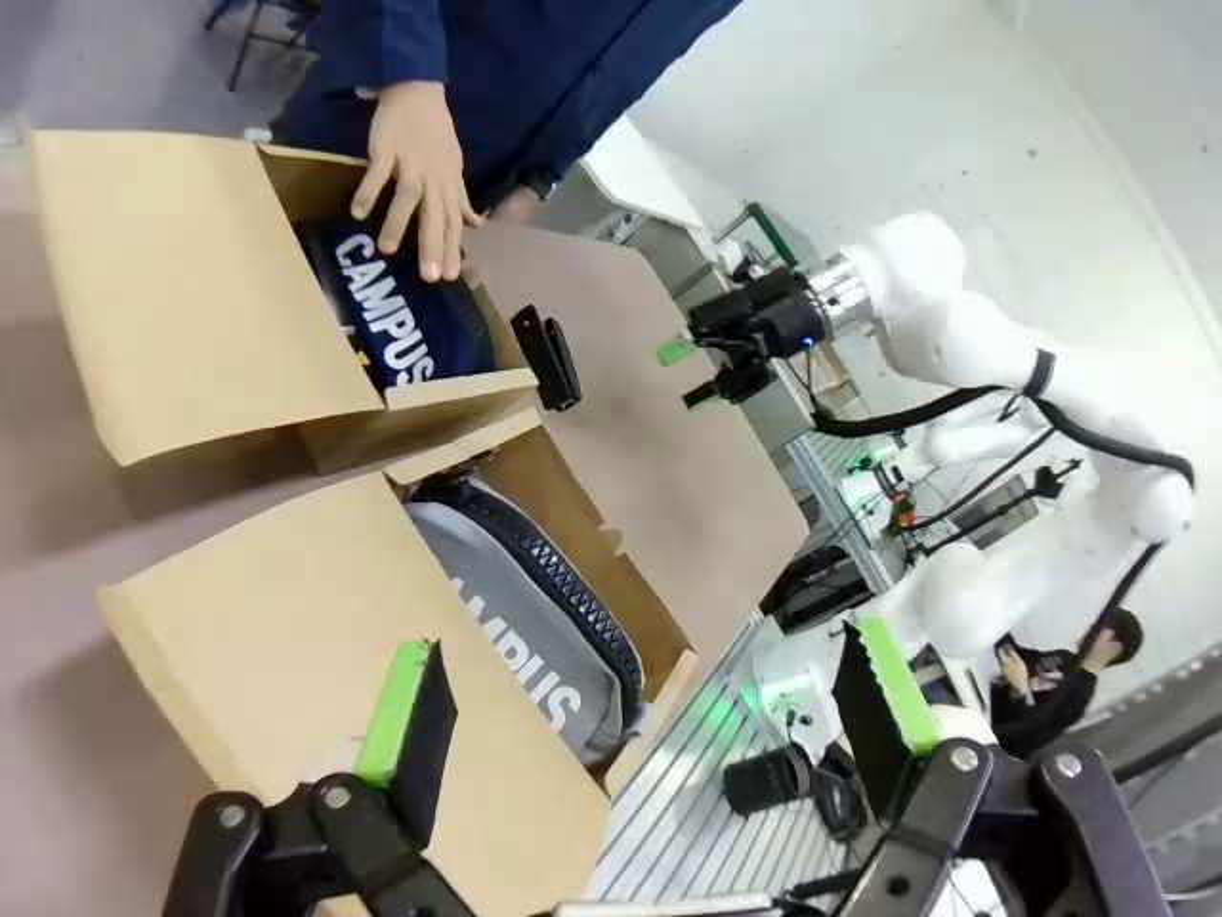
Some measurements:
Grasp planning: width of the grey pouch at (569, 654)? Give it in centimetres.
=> 6.5 centimetres, roughly.
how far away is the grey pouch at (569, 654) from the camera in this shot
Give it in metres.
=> Roughly 0.396 metres from the viewpoint.
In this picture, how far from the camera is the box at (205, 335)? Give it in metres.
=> Around 0.325 metres.
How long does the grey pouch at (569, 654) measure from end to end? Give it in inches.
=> I'd guess 7.5 inches.
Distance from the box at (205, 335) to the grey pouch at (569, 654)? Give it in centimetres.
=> About 27.5 centimetres apart.
